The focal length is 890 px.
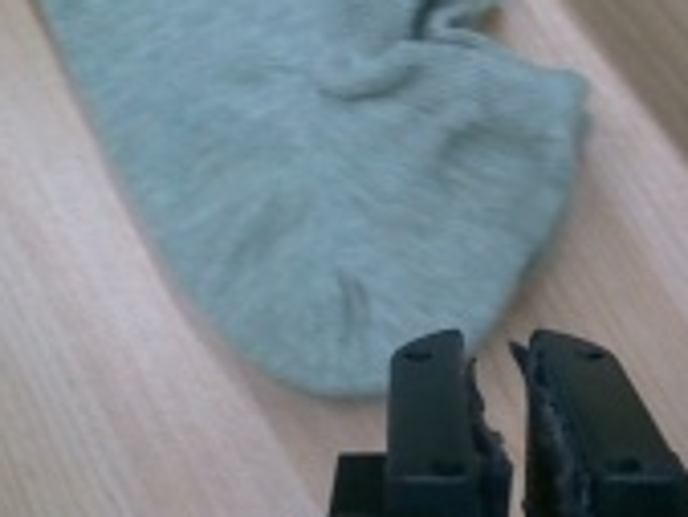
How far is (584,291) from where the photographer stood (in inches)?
6.43

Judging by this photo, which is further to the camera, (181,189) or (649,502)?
(181,189)

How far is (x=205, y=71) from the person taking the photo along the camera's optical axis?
0.585ft

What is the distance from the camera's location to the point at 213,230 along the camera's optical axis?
0.557 ft

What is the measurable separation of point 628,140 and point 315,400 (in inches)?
3.07

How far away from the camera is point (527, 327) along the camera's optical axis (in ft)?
0.538

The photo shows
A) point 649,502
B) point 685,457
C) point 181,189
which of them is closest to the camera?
point 649,502

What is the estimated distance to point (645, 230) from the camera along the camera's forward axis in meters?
0.164

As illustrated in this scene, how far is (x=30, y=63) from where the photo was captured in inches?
7.74

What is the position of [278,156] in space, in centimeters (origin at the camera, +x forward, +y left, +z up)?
(17.0, 1.2, 1.9)

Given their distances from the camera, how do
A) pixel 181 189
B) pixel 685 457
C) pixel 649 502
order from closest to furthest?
pixel 649 502 → pixel 685 457 → pixel 181 189

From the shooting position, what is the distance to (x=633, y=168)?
167 mm

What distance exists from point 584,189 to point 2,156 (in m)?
0.119

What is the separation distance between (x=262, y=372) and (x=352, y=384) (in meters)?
0.021

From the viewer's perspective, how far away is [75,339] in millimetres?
181

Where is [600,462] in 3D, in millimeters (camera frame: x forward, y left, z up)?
(65, -20, -16)

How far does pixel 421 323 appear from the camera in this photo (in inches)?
6.21

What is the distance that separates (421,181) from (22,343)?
0.285 ft

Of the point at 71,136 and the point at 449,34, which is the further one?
the point at 71,136

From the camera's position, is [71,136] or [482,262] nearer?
[482,262]

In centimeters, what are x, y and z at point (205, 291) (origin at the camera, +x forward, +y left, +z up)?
(16.8, 2.5, -0.6)

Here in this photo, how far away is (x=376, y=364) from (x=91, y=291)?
0.204 feet

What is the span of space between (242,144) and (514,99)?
5.2cm
